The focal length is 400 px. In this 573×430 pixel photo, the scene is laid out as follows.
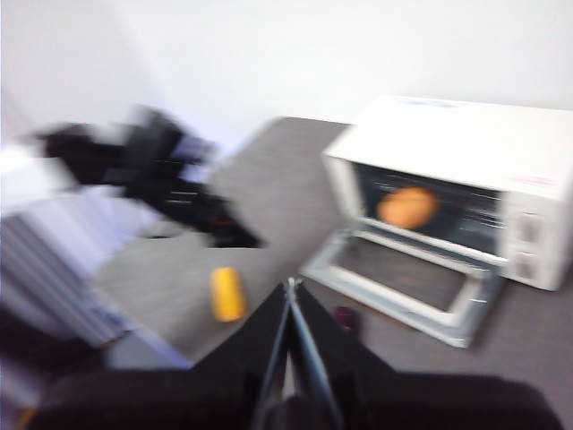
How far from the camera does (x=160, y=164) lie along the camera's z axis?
0.499 meters

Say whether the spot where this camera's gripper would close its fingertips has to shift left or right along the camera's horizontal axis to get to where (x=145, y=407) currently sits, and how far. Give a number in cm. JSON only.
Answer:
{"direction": "left", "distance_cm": 1.9}

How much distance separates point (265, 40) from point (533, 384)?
1.028 m

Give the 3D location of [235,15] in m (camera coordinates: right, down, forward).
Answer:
(-0.165, -0.566, 1.158)

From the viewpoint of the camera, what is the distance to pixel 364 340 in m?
0.647

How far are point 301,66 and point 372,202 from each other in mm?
565

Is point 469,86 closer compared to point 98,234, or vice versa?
point 469,86

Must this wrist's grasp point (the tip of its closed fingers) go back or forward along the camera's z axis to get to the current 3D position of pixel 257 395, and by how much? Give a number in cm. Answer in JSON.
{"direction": "back", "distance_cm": 6.1}

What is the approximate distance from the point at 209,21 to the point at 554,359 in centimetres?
120.9

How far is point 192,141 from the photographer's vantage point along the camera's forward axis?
51.8 cm

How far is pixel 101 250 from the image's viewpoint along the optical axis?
5.386ft

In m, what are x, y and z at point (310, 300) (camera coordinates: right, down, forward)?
(0.005, 0.024, 0.114)

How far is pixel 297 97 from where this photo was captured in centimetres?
122.8

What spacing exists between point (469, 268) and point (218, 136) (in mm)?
1221

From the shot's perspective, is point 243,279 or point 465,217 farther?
point 243,279

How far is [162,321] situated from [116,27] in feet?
3.864

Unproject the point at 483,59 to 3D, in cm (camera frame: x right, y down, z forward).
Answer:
(38.5, -31.4, 82.6)

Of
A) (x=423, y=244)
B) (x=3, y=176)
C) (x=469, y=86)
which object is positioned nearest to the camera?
(x=3, y=176)

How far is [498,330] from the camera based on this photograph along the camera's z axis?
1.972 feet

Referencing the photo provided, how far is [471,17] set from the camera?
786 millimetres

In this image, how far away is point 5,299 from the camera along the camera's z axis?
1427 millimetres

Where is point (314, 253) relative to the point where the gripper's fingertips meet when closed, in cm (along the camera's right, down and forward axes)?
(4.3, 5.5, 68.3)

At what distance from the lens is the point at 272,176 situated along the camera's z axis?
1064mm

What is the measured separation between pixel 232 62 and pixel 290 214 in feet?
2.105

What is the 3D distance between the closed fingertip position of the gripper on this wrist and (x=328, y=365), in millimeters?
53

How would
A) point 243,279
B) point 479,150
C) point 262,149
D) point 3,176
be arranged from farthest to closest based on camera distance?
1. point 262,149
2. point 243,279
3. point 479,150
4. point 3,176

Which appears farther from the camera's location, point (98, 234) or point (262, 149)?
point (98, 234)
